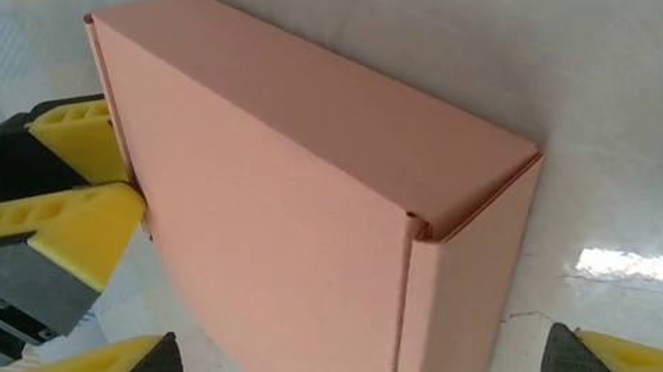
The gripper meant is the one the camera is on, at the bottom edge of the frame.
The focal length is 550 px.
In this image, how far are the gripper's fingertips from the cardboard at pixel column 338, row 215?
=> 35mm
